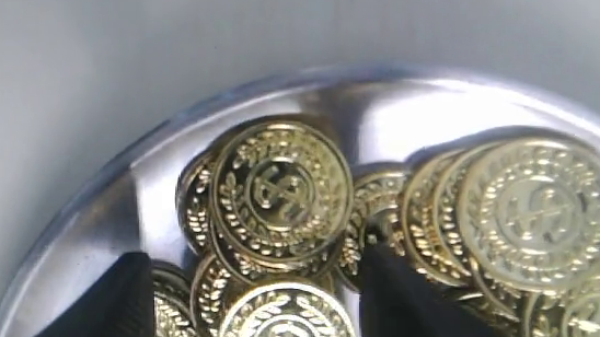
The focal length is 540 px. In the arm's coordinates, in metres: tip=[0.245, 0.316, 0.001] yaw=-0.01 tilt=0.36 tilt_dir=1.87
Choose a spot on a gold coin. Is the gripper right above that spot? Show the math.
Gold coin: pixel (528, 209)
Going straight down, the gripper lands at: (257, 280)
Offset right in the picture ≈ 0.061 m
Offset up in the picture ≈ 0.019 m
Picture right, in the arm's axes = (cos(yaw), sin(yaw)) = (cos(-0.01), sin(-0.01)) = (1.000, -0.010)
Picture up, in the arm's axes = (-sin(yaw), cos(yaw)) = (0.010, 1.000)
Move = offset right · picture right + offset up · picture up = 0.061 · (1.000, -0.010) + 0.019 · (0.010, 1.000) = (0.061, 0.018) m
New position = tip + move = (0.245, 0.316) + (0.061, 0.018) = (0.306, 0.334) m
Distance to move = √(0.061² + 0.018²) = 0.064 m
Lined up (within 0.02 m)? 0.064 ≥ 0.02, so no
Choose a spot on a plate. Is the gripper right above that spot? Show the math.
Plate: pixel (392, 113)
Going straight down, the gripper lands at: (257, 280)
Offset right in the picture ≈ 0.031 m
Offset up in the picture ≈ 0.040 m
Picture right, in the arm's axes = (cos(yaw), sin(yaw)) = (cos(-0.01), sin(-0.01)) = (1.000, -0.010)
Picture up, in the arm's axes = (-sin(yaw), cos(yaw)) = (0.010, 1.000)
Move = offset right · picture right + offset up · picture up = 0.031 · (1.000, -0.010) + 0.040 · (0.010, 1.000) = (0.031, 0.040) m
New position = tip + move = (0.245, 0.316) + (0.031, 0.040) = (0.276, 0.356) m
Distance to move = √(0.031² + 0.040²) = 0.051 m
Lined up (within 0.02 m)? 0.051 ≥ 0.02, so no
